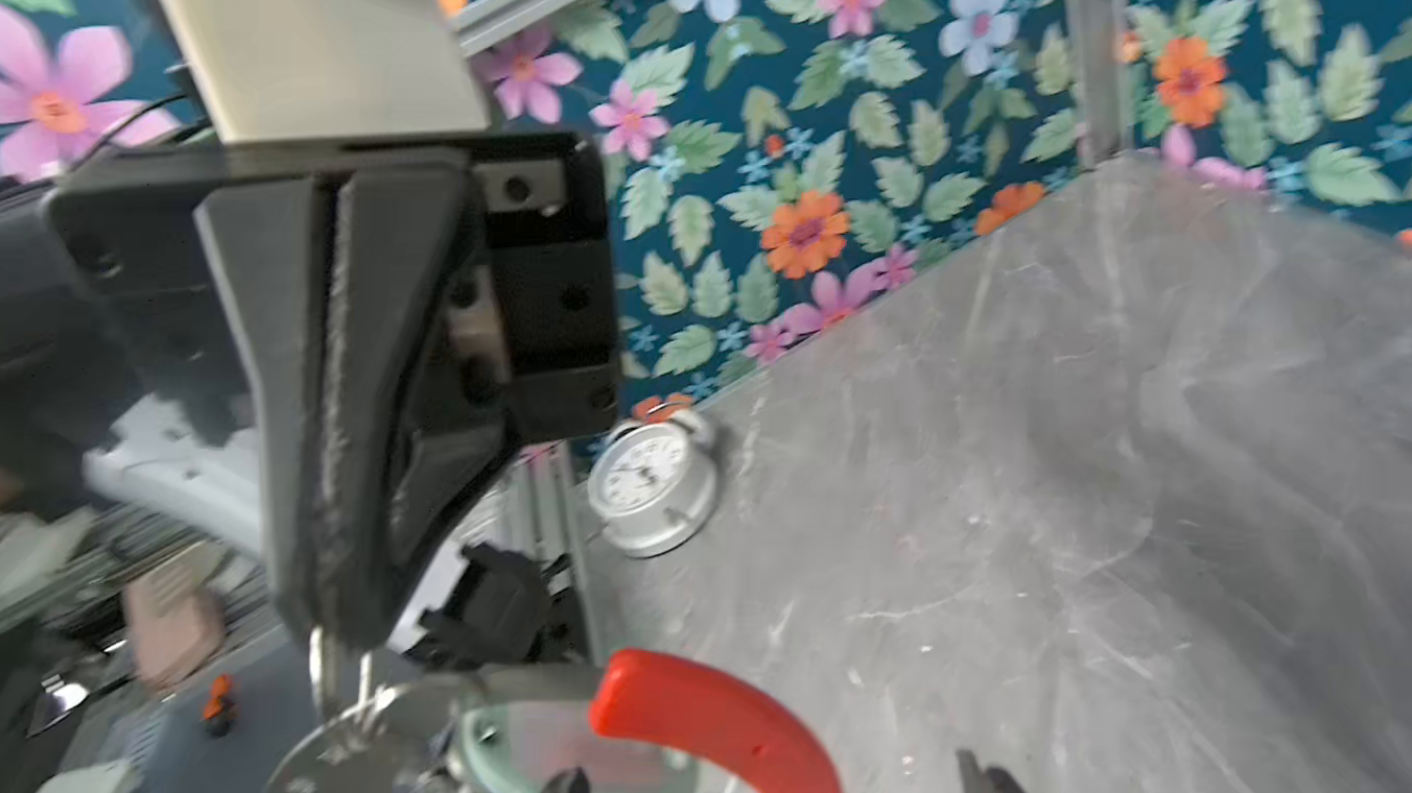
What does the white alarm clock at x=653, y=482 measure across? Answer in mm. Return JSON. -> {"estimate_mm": 120}
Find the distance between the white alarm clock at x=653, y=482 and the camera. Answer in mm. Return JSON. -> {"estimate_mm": 629}
